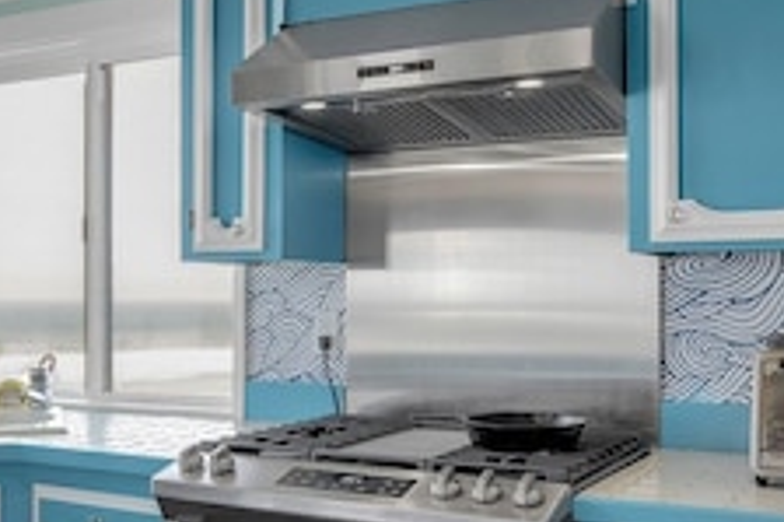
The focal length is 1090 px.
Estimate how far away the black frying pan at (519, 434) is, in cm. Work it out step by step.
Endpoints: (466, 428), (586, 428)
Real span ≈ 24.6 cm
Span in pixels = 586 − 466 = 120 px
Distance = focal length × real span ÷ span in pixels = 1090 × 24.6 ÷ 120 = 223.4 cm
